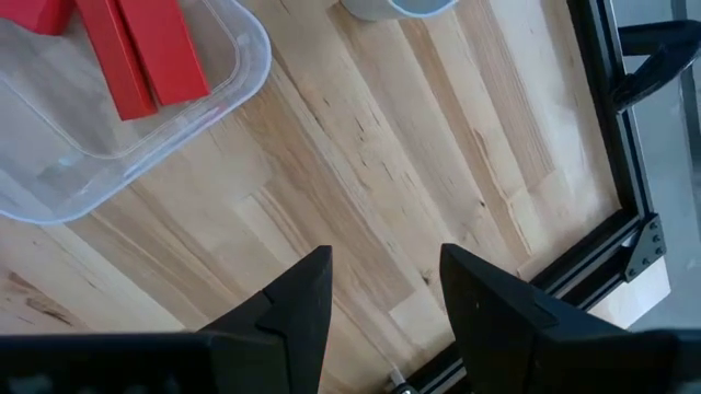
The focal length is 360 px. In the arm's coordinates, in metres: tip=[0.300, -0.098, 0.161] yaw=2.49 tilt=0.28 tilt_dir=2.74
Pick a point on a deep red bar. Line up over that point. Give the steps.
Deep red bar: pixel (154, 18)
Spot straight below the gripper: (309, 159)
Offset right in the picture ≈ -0.088 m
Offset up in the picture ≈ 0.089 m
Picture right, in the arm's axes = (cos(yaw), sin(yaw)) = (cos(2.49), sin(2.49)) = (-0.795, 0.606)
Picture up, in the arm's axes = (-sin(yaw), cos(yaw)) = (-0.606, -0.795)
Move = offset right × picture right + offset up × picture up = -0.088 × (-0.795, 0.606) + 0.089 × (-0.606, -0.795) = (0.016, -0.124) m
New position = tip + move = (0.300, -0.098) + (0.016, -0.124) = (0.316, -0.222) m
Length of the move = √(0.016² + (-0.124)²) = 0.125 m
Lined up already (within 0.02 m)? 0.125 ≥ 0.02, so no
